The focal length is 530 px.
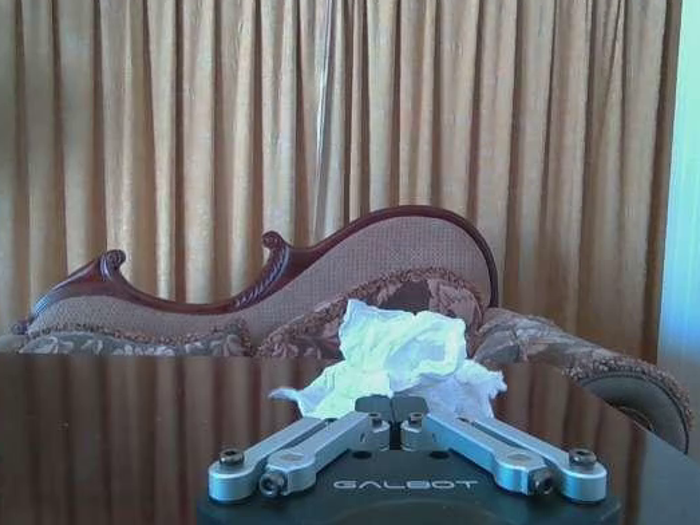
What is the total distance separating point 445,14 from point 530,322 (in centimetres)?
156.7

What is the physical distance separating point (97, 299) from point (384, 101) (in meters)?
1.456

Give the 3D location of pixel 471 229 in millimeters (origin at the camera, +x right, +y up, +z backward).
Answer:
(434, 116, -1858)

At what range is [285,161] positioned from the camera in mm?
2329

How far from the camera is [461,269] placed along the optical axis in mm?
1788

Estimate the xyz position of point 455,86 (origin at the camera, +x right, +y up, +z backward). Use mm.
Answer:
(483, 800, -2398)

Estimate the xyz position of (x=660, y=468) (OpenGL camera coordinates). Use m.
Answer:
(0.239, -0.158, -0.386)

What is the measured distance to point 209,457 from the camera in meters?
0.391

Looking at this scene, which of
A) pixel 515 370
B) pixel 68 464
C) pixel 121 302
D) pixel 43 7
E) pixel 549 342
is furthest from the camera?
pixel 43 7

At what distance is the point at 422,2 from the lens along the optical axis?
237.7cm

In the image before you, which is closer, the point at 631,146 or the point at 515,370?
the point at 515,370

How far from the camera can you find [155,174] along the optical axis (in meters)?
2.360

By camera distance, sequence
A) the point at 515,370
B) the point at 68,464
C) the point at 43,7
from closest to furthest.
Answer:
the point at 68,464 → the point at 515,370 → the point at 43,7

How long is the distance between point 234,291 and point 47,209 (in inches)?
35.76

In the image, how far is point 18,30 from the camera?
7.557ft

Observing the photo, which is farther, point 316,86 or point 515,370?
point 316,86

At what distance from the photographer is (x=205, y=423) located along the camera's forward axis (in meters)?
0.457

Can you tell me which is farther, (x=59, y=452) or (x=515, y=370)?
(x=515, y=370)

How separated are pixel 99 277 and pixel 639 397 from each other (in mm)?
1694

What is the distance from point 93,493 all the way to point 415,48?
2380 millimetres

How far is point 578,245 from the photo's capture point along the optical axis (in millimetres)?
2386

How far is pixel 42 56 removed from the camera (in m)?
2.309

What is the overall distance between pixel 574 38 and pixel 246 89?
1503mm
